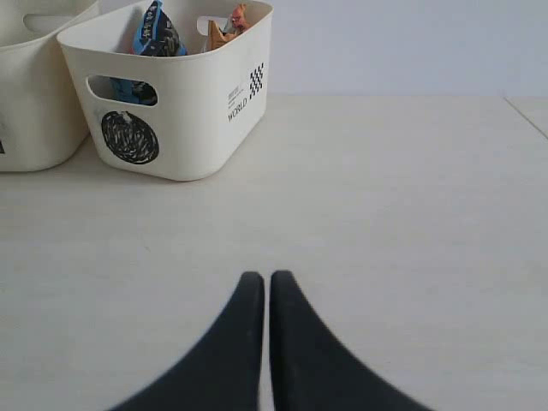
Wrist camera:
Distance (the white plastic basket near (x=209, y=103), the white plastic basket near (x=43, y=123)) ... 18.6 cm
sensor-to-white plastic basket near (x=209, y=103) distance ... 41.8 cm
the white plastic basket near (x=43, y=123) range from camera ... 45.3 cm
